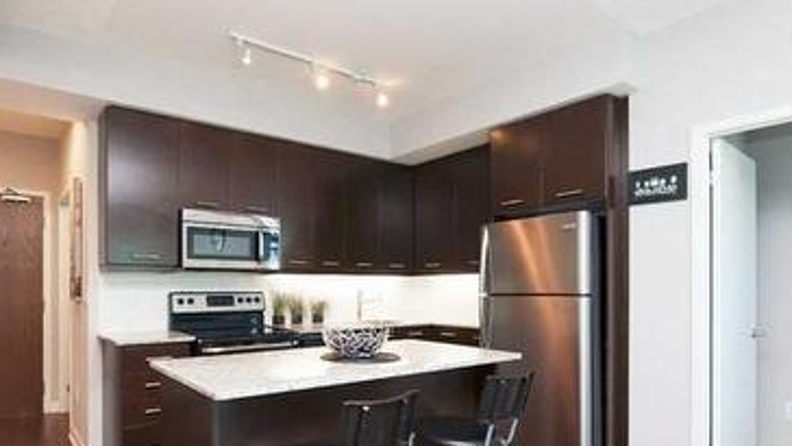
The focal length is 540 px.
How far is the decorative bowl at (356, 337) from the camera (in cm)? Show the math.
Endpoints: (322, 336), (391, 332)
Real size ~ 30.0 cm
Apparent size = sqrt((391 - 322)**2 + (336 - 332)**2) = 69 px
Distance from the camera = focal length * real size / apparent size = 540 * 30.0 / 69 = 234.8 cm
